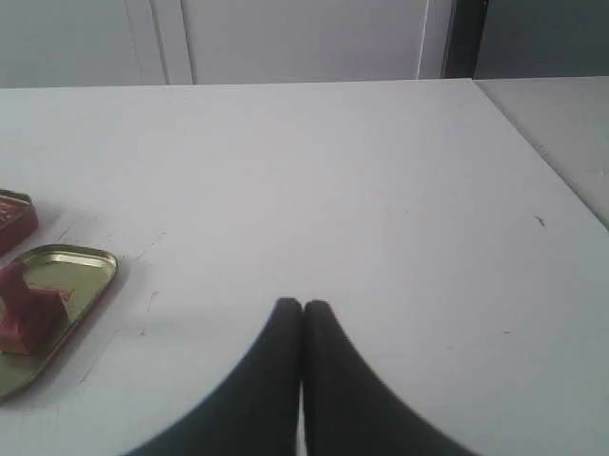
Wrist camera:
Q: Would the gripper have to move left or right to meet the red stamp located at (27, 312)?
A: left
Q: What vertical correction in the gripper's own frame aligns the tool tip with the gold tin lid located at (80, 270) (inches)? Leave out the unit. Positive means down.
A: 4.2
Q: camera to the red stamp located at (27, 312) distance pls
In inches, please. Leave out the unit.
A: 12.5
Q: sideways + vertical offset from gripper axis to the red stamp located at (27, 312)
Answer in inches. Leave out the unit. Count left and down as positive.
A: (7.2, 4.1)
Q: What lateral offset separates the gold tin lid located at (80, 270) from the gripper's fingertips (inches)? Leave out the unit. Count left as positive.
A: 6.9
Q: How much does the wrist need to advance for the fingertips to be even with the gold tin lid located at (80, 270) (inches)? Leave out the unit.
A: 9.4
